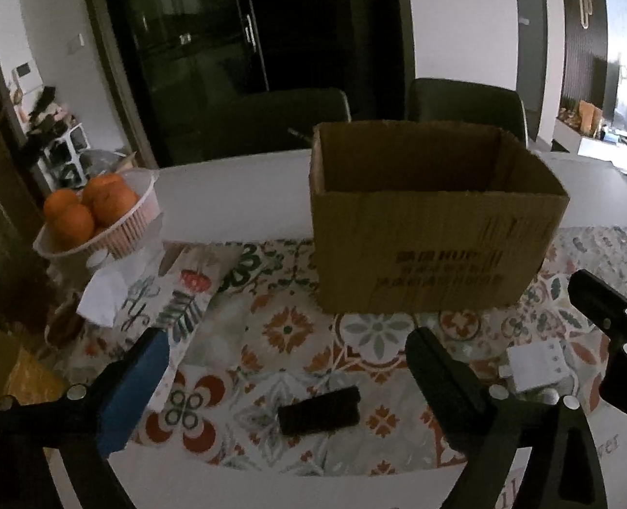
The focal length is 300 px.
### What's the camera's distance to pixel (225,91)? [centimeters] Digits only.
134.5

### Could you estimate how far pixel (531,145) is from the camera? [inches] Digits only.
85.4

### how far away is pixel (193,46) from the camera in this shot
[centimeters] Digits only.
115.3

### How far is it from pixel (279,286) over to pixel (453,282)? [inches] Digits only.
7.7

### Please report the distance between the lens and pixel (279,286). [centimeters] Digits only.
35.0

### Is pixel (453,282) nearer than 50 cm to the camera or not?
yes

